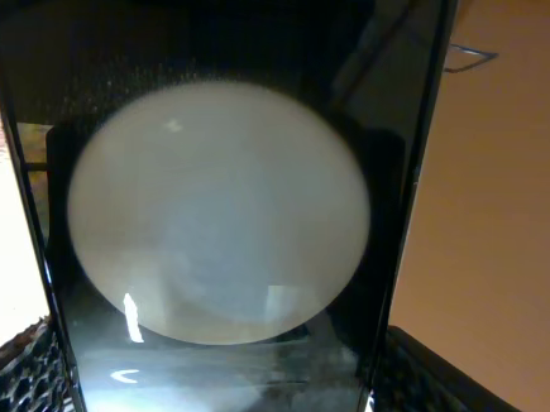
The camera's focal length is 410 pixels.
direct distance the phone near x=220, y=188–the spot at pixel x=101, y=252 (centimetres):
2.7
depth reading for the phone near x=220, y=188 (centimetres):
7.8
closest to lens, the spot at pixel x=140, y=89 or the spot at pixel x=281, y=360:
spot at pixel x=140, y=89
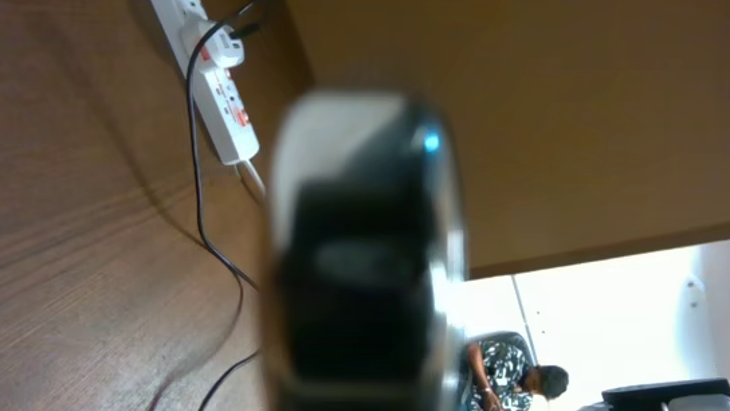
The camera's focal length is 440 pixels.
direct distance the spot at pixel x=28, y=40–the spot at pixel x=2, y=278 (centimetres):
17.9
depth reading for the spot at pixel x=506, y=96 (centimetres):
79.6
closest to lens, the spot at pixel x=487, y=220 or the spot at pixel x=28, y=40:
spot at pixel x=28, y=40
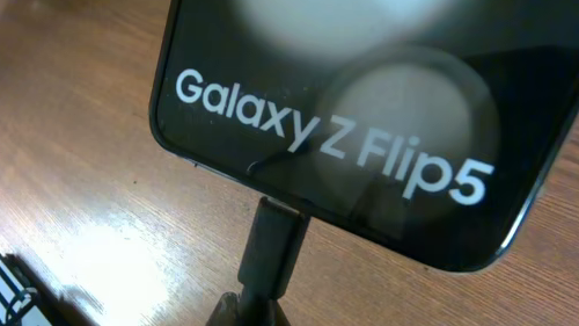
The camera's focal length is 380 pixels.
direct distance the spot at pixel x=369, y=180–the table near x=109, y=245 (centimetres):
39.1
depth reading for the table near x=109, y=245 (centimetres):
38.7
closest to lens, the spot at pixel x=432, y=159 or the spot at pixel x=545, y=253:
spot at pixel x=432, y=159
